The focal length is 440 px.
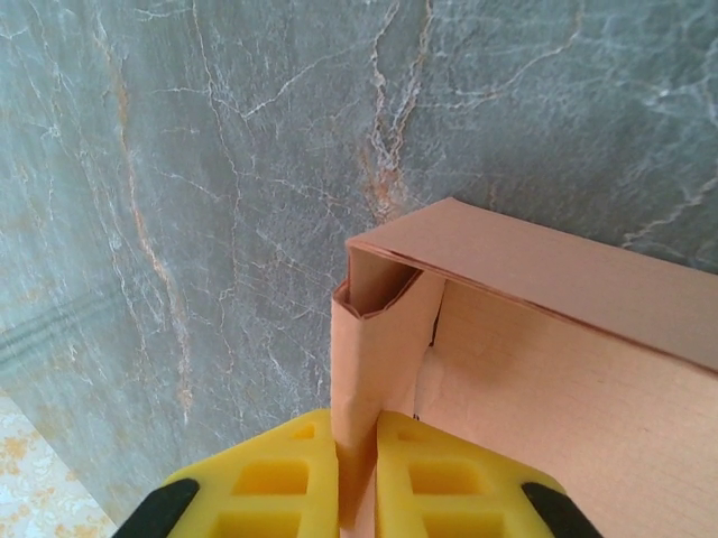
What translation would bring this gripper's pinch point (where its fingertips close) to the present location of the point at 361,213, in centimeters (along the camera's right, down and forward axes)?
(0.1, -4.8, 1.2)

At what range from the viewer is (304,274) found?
126mm

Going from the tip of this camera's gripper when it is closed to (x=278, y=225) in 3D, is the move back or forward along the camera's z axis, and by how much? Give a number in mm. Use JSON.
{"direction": "forward", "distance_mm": 30}

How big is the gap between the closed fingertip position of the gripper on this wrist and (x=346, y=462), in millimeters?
15

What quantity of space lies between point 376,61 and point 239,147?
0.048 metres

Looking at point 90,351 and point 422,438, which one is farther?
point 90,351

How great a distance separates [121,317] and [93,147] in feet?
0.294

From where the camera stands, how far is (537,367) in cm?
9.4

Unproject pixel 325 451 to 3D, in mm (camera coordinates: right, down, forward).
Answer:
(-5, 30, 72)

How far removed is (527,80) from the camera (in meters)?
0.073

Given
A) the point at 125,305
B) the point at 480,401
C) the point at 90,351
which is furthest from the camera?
the point at 90,351

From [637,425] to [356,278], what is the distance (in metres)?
0.066

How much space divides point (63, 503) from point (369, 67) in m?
0.654

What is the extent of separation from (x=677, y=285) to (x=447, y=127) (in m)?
0.047

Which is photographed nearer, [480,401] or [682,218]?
[682,218]

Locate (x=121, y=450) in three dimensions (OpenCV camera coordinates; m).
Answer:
(-0.173, 0.135, 0.327)

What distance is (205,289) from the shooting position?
0.160 metres

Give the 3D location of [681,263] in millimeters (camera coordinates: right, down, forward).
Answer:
(54, -1, 72)

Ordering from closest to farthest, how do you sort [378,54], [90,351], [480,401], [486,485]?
[486,485] → [378,54] → [480,401] → [90,351]

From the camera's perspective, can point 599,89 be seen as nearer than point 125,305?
Yes

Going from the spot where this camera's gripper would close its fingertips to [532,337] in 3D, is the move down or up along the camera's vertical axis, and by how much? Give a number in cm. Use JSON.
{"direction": "up", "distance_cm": 2.1}

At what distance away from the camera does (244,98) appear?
0.362 ft

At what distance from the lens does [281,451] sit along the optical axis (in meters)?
0.072

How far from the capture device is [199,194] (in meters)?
0.138

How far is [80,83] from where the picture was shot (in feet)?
0.491

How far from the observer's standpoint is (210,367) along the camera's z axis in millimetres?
185

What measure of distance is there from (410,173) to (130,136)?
10.3 centimetres
